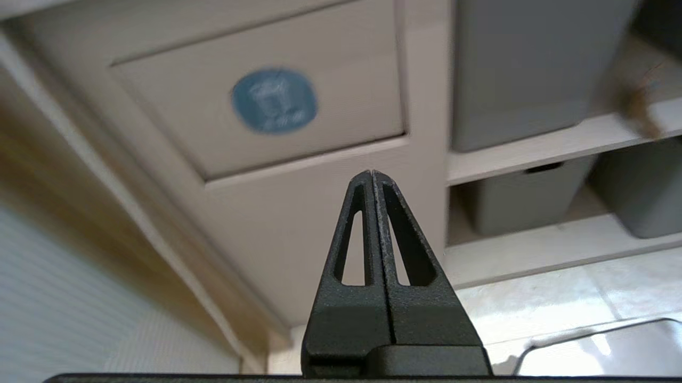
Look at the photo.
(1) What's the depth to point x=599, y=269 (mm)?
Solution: 850 millimeters
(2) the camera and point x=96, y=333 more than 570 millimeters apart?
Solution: no
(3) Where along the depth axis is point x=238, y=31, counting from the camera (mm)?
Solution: 336 millimeters
